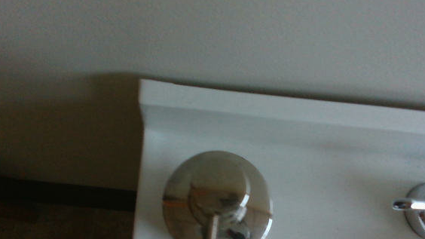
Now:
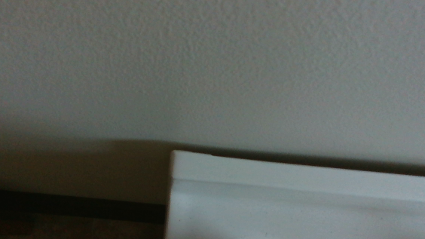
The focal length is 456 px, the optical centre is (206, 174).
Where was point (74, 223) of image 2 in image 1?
[76, 213]
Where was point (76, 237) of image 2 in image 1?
[78, 227]
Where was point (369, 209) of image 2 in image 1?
[323, 147]
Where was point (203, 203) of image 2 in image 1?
[174, 140]
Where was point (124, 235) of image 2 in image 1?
[125, 225]
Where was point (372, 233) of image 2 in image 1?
[327, 169]
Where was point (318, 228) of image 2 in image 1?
[278, 163]
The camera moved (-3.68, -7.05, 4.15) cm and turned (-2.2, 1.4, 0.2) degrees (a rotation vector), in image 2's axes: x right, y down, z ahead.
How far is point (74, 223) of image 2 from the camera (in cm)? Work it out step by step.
In image 1: (76, 213)
Lens distortion: small
With the camera's turn undone = (76, 213) rotated by (2.2, -1.4, -0.2) degrees = (64, 196)
Disparity in y = 196 - 223 = -27 px
Pixels from centre = 196 - 174 = 22 px
Depth = (focal length * move down - pixels from centre * move ahead) / disparity = (456 * (-7.05) - 22 * 4.15) / (-27) = (-3214.8 - 91.3) / (-27) = -3306.1 / (-27) = 122.4 cm
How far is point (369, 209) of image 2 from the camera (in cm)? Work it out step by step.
In image 1: (323, 147)
Lens distortion: small
With the camera's turn undone = (323, 147) rotated by (2.2, -1.4, -0.2) degrees = (311, 129)
Disparity in y = 129 - 209 = -80 px
Pixels from centre = 129 - 174 = -45 px
Depth = (focal length * move down - pixels from centre * move ahead) / disparity = (456 * (-7.05) - (-45) * 4.15) / (-80) = (-3214.8 - (-186.75)) / (-80) = -3028.05 / (-80) = 37.9 cm
